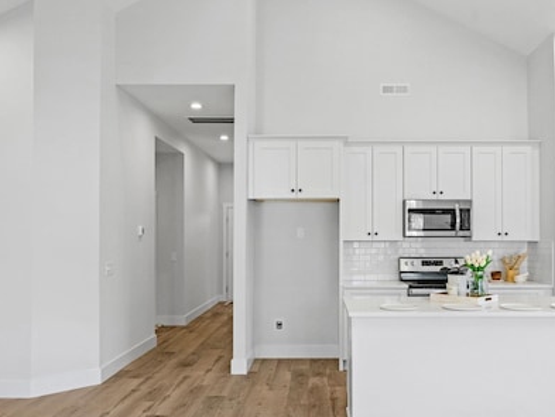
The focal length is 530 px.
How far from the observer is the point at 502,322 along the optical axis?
3547mm

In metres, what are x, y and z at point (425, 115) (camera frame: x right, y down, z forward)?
(1.68, -1.05, 5.96)

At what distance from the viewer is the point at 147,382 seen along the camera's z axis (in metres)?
5.01

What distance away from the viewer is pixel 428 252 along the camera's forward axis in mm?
5834

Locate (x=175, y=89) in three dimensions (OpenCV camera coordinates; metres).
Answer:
(-1.03, -1.21, 5.59)

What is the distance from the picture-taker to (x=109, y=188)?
17.2ft

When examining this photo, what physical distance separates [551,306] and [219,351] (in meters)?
3.90

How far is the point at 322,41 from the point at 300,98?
69cm

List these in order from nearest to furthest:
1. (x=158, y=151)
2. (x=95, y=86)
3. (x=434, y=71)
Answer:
(x=95, y=86), (x=434, y=71), (x=158, y=151)

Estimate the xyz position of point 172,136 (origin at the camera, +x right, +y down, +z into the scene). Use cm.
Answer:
(-143, -98, 749)

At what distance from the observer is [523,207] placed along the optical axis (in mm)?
5514

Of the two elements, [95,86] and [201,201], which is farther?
[201,201]

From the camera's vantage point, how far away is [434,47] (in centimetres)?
601

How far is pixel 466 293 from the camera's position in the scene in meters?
3.86

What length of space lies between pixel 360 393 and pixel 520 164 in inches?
129

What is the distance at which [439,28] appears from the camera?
19.7 ft

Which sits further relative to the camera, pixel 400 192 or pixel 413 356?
pixel 400 192

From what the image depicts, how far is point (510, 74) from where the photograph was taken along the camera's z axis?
5.90 meters

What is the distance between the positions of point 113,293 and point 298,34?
343 cm

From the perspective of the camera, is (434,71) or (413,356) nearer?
(413,356)

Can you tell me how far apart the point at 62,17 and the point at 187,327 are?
4623 mm

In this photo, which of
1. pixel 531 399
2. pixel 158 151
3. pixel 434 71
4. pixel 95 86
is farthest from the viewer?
pixel 158 151

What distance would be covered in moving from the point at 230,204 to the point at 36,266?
6.72 m
